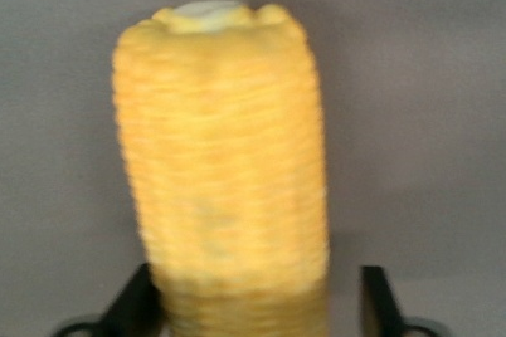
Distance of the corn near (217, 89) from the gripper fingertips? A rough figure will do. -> 0.09 m
